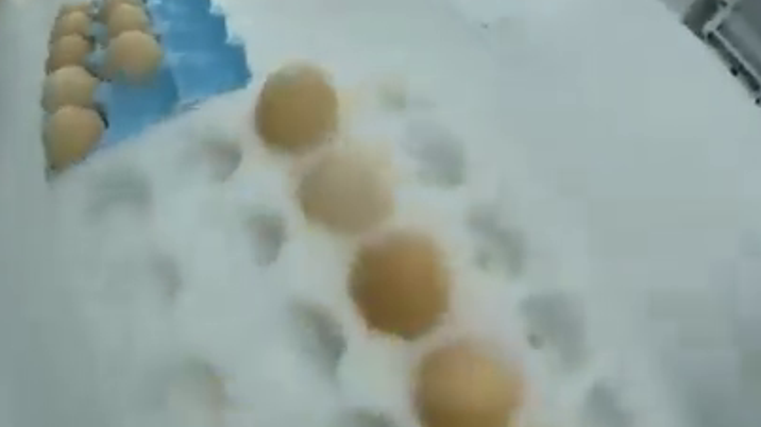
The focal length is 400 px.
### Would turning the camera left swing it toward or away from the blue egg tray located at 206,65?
Toward.

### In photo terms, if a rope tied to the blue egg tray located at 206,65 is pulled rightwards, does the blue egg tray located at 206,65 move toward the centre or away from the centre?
Toward the centre.

